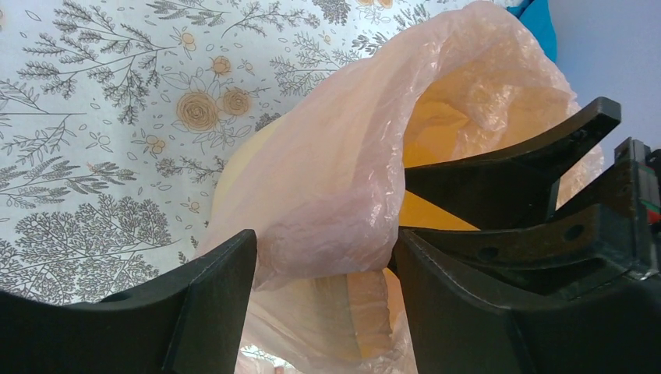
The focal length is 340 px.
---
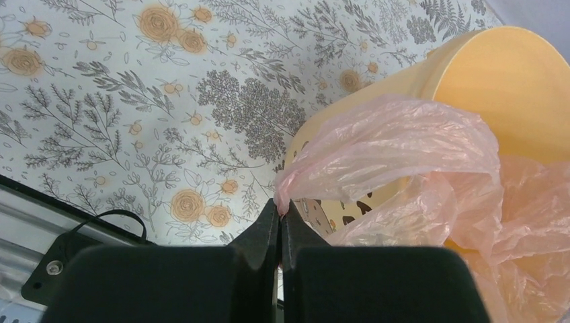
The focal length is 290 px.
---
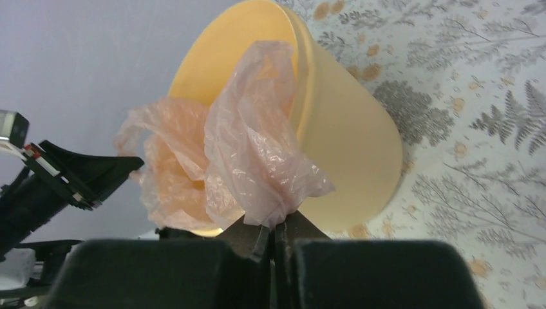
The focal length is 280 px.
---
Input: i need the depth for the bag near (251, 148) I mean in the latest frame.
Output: 11.7 cm
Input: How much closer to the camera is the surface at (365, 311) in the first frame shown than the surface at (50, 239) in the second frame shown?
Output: 16.4 cm
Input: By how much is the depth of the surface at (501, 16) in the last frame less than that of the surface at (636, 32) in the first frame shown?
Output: 32.2 cm
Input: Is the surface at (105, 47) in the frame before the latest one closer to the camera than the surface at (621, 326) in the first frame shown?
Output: no
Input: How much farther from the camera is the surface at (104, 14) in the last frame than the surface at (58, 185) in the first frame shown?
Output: 31.0 cm
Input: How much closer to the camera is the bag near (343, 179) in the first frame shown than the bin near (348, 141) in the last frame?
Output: 13.3 cm
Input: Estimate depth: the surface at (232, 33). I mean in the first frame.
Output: 35.0 cm
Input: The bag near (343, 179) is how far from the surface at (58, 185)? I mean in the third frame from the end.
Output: 26.6 cm
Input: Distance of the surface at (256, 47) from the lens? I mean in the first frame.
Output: 36.5 cm
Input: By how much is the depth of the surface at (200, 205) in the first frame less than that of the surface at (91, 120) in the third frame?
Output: 29.8 cm
